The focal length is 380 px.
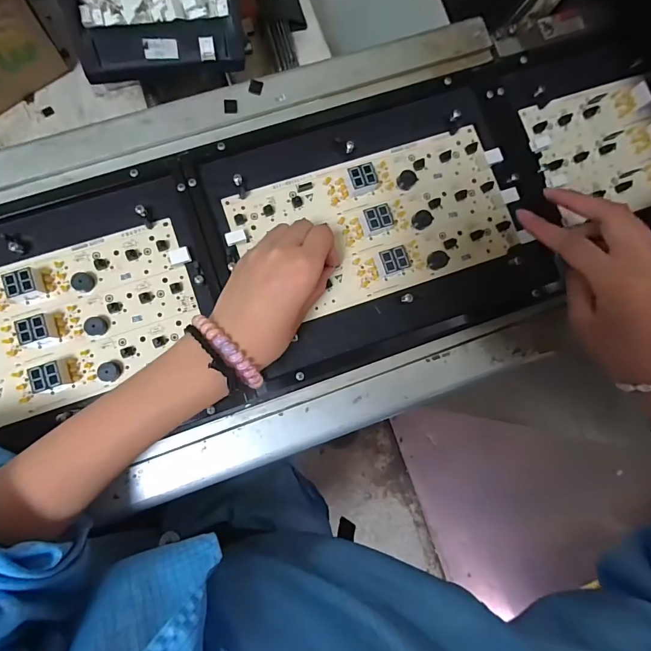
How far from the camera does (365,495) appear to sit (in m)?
1.11

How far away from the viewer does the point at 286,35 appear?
46.6 cm

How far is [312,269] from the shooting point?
0.871ft

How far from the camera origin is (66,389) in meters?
0.30

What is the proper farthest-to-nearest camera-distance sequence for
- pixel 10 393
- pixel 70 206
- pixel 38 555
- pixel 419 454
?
pixel 419 454 > pixel 70 206 > pixel 10 393 > pixel 38 555

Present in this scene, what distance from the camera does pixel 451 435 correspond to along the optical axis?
119.5 cm

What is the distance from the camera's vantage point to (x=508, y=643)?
0.849 feet

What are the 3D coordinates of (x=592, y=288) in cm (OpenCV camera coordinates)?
(18.6, -2.7, 29.5)

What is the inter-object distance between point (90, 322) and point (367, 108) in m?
0.33

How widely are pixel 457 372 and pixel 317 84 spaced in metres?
0.30

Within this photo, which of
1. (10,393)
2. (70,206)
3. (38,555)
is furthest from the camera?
(70,206)

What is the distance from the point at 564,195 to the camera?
31.3 centimetres

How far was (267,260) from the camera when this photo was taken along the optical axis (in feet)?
0.86

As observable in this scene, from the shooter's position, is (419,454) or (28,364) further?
(419,454)

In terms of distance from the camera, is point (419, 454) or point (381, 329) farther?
point (419, 454)

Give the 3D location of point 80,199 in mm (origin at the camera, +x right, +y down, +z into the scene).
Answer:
(-225, -116, 319)

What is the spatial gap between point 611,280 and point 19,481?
0.40 m

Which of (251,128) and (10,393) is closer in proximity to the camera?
(10,393)

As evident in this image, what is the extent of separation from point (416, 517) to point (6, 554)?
1104 millimetres

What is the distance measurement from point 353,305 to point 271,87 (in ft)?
0.71

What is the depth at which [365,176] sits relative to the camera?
0.35 metres

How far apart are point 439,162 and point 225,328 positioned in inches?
10.67

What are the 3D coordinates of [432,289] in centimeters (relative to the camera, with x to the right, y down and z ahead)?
(9.5, -3.4, 36.3)
